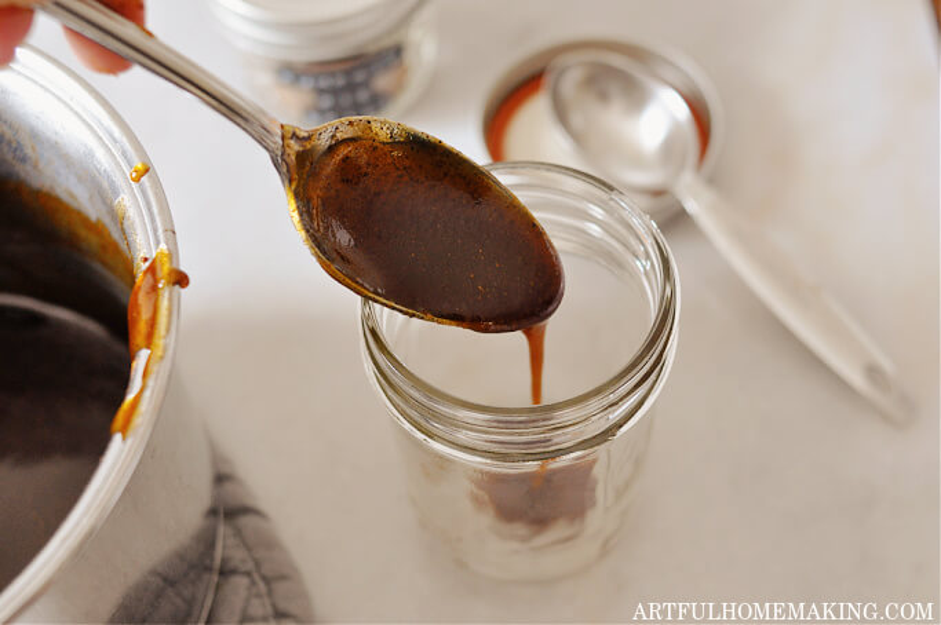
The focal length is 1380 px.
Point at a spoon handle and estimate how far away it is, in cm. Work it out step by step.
Position in the image: (798, 302)
Edges: (679, 183), (908, 417)
Size in pixels = sqrt((908 - 679)^2 + (417 - 183)^2) = 327 px
Physical size ≈ 8.6 cm
Distance = focal length * physical size / size in pixels = 1380 * 8.6 / 327 = 36.3 cm
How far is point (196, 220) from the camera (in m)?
0.400
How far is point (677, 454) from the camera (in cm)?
36.0
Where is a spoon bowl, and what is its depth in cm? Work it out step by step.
Position in the image: (624, 119)
Edges: (557, 61), (690, 171)
Size in pixels = sqrt((690 - 557)^2 + (171 - 61)^2) = 173 px
Physical size ≈ 5.0 cm
Distance = focal length * physical size / size in pixels = 1380 * 5.0 / 173 = 39.9 cm
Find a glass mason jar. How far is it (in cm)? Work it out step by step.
Position in the image: (588, 390)
Edges: (469, 563), (617, 192)
Size in pixels = sqrt((617 - 469)^2 + (563 - 192)^2) = 399 px
Physical size ≈ 9.4 cm
Distance = focal length * physical size / size in pixels = 1380 * 9.4 / 399 = 32.5 cm
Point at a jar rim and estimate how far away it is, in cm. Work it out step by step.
Position in the image: (565, 406)
Edges: (386, 398), (678, 285)
Size in pixels = sqrt((678 - 386)^2 + (398 - 285)^2) = 313 px
Physical size ≈ 6.6 cm
Distance = focal length * physical size / size in pixels = 1380 * 6.6 / 313 = 29.1 cm
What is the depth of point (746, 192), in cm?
39.6
